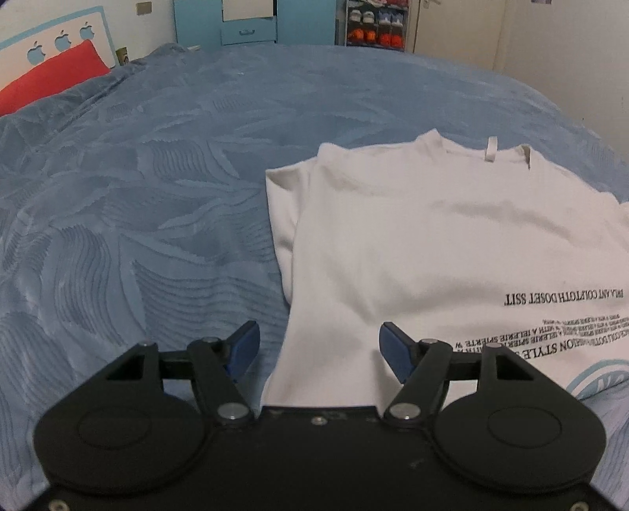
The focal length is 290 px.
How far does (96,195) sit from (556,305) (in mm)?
501

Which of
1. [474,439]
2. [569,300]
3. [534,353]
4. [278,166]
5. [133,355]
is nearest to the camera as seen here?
[474,439]

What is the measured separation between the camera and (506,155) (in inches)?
13.80

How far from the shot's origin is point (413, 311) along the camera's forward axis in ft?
0.632

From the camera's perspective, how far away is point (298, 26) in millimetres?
1458

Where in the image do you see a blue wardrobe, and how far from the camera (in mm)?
[251,19], 1395 mm

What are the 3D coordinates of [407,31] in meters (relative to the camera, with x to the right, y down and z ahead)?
(0.653, -1.840, 1.755)

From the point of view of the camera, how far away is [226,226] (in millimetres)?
245

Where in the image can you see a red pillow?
(47,84)

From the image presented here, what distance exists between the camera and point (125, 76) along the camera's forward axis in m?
0.738

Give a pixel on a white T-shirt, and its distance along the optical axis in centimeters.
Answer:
(432, 235), 24.3 centimeters

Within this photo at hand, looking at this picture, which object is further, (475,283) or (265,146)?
(265,146)

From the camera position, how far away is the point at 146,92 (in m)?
0.560

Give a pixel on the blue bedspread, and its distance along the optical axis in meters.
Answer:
(137, 216), 0.250 meters

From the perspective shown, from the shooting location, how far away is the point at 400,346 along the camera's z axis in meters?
0.113

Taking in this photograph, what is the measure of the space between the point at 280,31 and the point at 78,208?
189.1 cm

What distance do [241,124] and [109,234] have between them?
25.3 centimetres

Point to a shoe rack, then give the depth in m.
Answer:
[374,28], 1.699 m

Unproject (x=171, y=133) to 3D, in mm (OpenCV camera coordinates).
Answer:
(-238, -195, 378)

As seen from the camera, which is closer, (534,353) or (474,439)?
(474,439)

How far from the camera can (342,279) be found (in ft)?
0.690

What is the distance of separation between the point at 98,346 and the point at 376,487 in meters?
0.214
